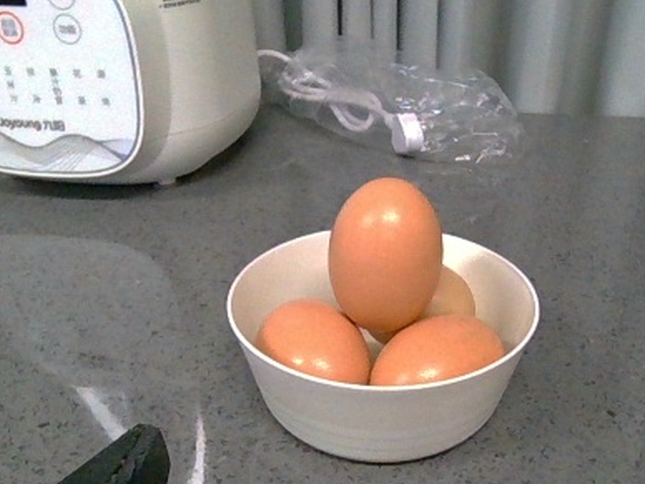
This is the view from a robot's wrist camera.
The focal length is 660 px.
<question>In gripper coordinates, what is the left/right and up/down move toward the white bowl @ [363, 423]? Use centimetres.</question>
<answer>Move the gripper 1.1cm to the left and 7.6cm down.</answer>
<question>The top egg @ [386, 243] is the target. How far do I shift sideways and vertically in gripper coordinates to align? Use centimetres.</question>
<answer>To center the top egg @ [386, 243] on the tool axis, the gripper moves 0.3cm to the left and 3.0cm down.</answer>
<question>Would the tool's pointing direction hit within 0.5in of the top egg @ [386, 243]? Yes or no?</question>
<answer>No</answer>
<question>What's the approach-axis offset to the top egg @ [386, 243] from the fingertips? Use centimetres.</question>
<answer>Something like 13.4cm.</answer>
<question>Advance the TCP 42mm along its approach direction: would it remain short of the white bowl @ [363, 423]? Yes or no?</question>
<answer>Yes</answer>
